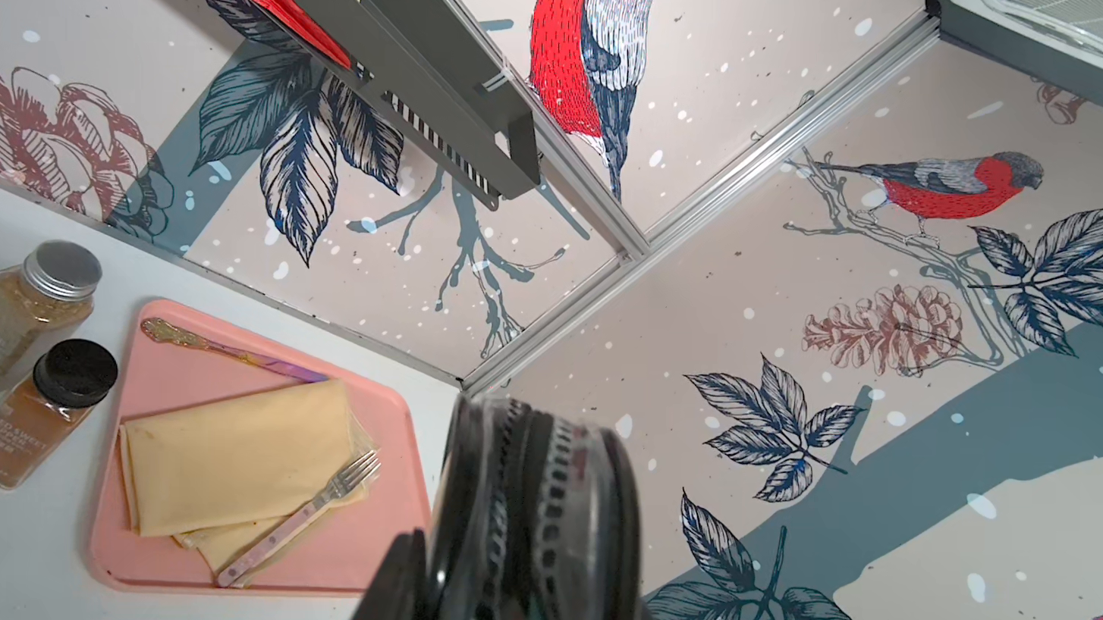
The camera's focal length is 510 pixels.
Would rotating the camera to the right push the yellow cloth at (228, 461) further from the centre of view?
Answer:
yes
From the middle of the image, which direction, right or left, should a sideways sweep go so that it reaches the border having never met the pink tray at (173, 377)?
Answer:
right
